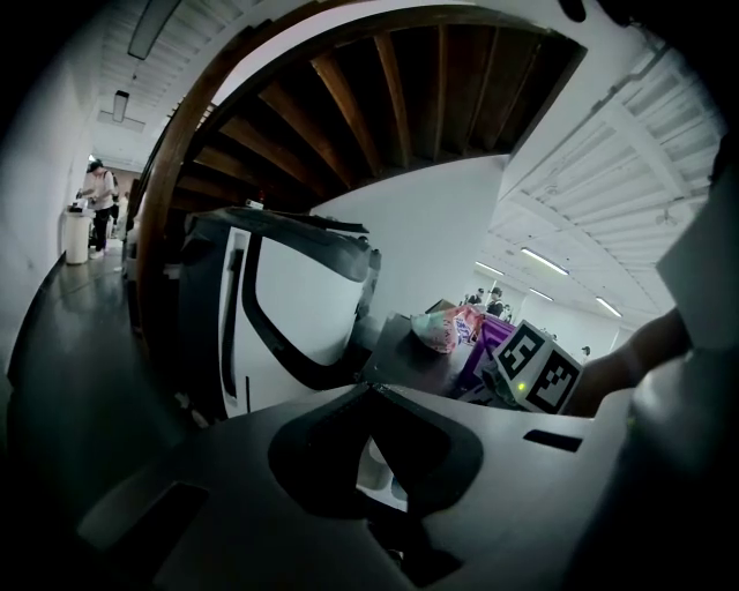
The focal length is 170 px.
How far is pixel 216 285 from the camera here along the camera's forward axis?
1.335ft

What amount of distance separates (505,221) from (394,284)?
266.0cm

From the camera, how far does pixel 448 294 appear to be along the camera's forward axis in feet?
5.16

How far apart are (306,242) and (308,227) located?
6.1 cm

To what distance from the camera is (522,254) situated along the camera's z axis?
310.6 cm

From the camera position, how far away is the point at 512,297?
392.3 centimetres

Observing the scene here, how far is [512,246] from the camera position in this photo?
122.16 inches

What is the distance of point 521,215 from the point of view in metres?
2.04

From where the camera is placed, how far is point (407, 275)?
161.3cm

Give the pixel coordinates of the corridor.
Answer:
(97, 312)

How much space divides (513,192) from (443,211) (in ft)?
3.52

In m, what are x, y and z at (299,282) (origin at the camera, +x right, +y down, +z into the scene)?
(-0.172, -0.040, 0.424)

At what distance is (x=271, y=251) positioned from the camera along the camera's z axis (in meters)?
0.40

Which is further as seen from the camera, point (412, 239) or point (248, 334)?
point (412, 239)

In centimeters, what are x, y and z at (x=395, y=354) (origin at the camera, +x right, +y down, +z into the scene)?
(6.7, 13.8, 40.6)

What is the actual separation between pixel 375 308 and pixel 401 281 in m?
0.37

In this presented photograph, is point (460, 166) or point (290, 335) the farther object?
point (460, 166)
